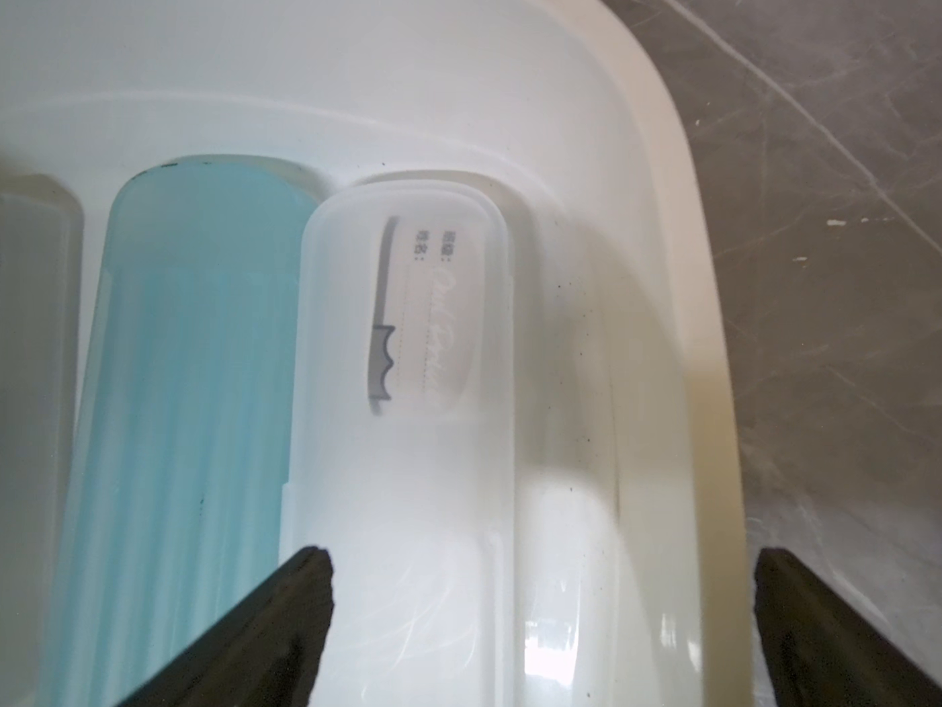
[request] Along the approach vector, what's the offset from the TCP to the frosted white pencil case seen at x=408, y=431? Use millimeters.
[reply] 56mm
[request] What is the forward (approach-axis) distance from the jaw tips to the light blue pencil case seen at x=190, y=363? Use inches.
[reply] 3in
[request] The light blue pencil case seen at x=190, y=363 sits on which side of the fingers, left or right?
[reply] left
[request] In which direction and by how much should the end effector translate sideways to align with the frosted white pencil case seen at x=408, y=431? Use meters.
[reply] 0.04m to the left
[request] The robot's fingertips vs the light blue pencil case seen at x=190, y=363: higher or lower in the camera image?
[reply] lower
